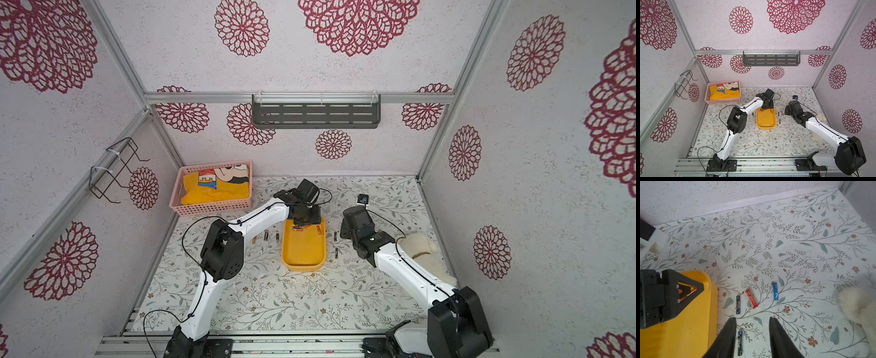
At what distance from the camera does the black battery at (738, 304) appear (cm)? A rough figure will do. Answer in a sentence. The z-distance from the camera to the black battery at (738, 304) is 25 centimeters.
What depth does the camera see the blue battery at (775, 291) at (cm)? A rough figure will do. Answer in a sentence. The distance between the lens and the blue battery at (775, 291) is 26 centimeters.
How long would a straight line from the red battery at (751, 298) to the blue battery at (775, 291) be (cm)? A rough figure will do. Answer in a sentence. The actual distance between the red battery at (751, 298) and the blue battery at (775, 291) is close to 6 centimeters.
